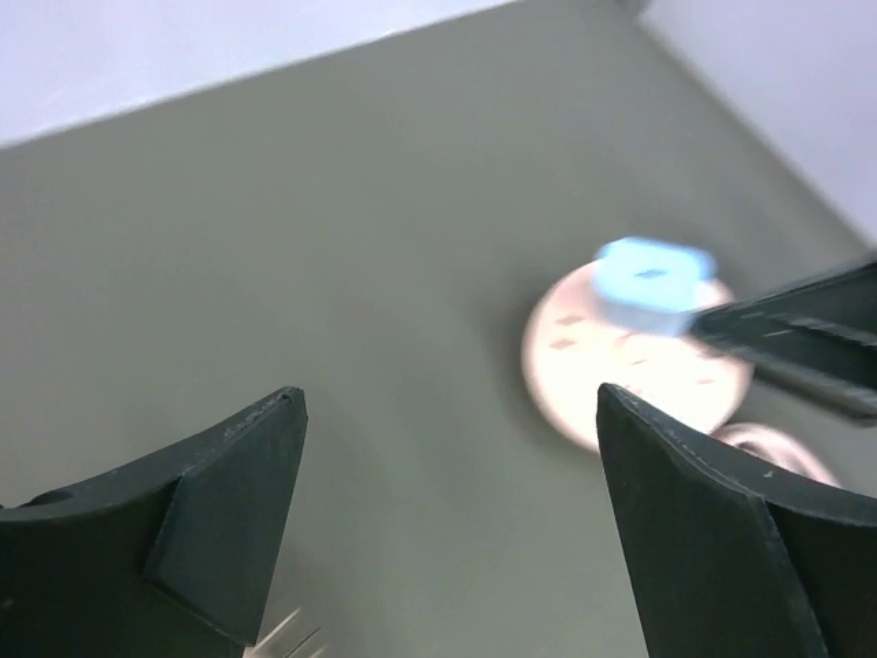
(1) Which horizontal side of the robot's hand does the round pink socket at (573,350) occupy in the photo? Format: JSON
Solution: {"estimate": "right"}
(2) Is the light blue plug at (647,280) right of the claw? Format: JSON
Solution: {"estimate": true}
